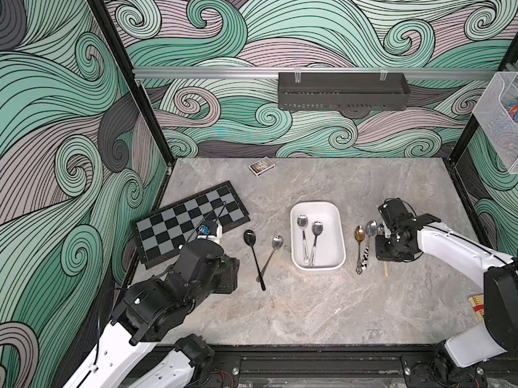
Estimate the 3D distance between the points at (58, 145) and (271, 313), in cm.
68.3
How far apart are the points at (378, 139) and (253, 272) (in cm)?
71.1
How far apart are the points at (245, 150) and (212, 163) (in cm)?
14.6
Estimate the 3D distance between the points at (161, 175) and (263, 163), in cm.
42.1
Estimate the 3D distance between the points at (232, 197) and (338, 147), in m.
0.489
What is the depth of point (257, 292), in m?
0.884
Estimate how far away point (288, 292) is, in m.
0.885
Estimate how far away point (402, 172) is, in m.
1.205
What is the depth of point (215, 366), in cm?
75.1
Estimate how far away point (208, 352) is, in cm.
66.3
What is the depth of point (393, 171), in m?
1.211
